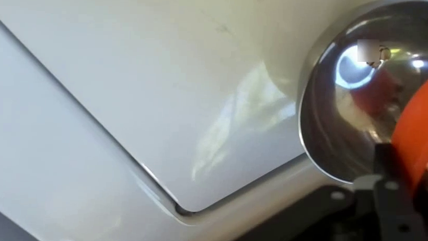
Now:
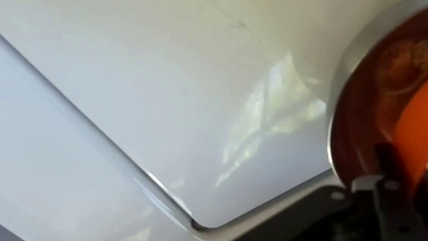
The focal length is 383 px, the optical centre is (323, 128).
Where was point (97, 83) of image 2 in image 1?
[97, 79]
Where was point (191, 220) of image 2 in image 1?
[175, 205]
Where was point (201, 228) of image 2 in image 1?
[185, 212]
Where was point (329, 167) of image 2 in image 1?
[301, 157]
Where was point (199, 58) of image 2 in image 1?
[187, 58]
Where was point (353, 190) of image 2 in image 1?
on the gripper
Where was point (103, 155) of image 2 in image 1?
[98, 145]
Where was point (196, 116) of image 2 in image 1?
[183, 108]
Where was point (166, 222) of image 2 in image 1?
[154, 207]
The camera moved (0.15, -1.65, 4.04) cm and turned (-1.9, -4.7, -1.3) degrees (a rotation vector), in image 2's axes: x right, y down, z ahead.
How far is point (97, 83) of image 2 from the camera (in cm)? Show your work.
Match in image 1: (97, 79)
Lens distortion: small
Without the rotation = (97, 79) rotated by (1.9, 4.7, 1.3) degrees = (138, 64)
Disparity in x = 138 − 97 = 41 px
Pixels from centre = 138 − 323 = -185 px
Depth = (focal length × move right − pixels from centre × move ahead) ÷ disparity = (383 × 0.15 − (-185) × 4.04) ÷ 41 = (57.45 − (-747.4)) ÷ 41 = 804.85 ÷ 41 = 19.6 cm
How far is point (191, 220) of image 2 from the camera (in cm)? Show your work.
Match in image 1: (175, 205)
Lens distortion: small
Without the rotation = (175, 205) rotated by (1.9, 4.7, 1.3) degrees = (209, 187)
Disparity in y = 187 − 220 = -33 px
Pixels from centre = 187 − 128 = 59 px
Depth = (focal length × move down − pixels from centre × move ahead) ÷ disparity = (383 × (-1.65) − 59 × 4.04) ÷ (-33) = (-631.95 − 238.36) ÷ (-33) = -870.31 ÷ (-33) = 26.4 cm
